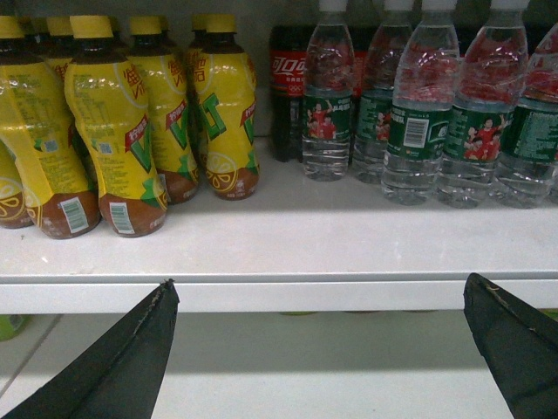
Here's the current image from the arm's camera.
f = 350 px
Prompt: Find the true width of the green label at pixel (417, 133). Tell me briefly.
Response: Close to 5.8 centimetres.

